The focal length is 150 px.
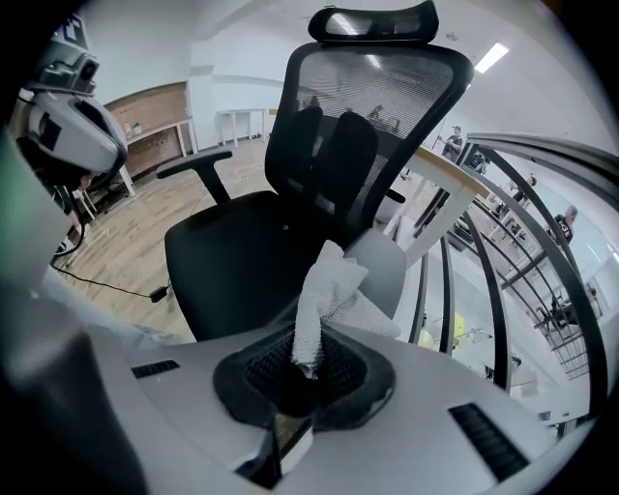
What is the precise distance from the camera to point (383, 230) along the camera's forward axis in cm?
127.9

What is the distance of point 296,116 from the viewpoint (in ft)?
1.13

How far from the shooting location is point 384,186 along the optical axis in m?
0.28

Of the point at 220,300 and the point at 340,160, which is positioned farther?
the point at 340,160

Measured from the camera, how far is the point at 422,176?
1.115 ft

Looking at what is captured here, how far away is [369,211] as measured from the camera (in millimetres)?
323

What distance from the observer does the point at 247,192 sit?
1.35 meters

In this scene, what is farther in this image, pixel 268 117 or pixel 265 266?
pixel 268 117

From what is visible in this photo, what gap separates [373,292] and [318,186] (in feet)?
1.13

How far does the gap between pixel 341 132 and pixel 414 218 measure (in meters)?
1.76

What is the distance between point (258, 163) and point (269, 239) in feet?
6.68

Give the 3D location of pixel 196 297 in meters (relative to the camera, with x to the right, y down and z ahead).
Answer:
(-0.263, 0.109, 0.272)

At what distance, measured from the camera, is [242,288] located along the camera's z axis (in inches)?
12.07

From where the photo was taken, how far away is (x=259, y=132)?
300.8 centimetres

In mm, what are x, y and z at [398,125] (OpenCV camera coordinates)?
(176, -253, 217)

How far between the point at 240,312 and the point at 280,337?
9.65 inches
